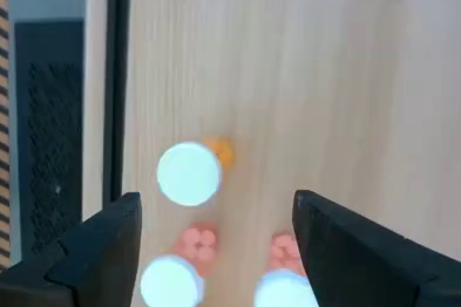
Question: need width of the white cap located at column 190, row 169
Answer: approx. 0.027 m

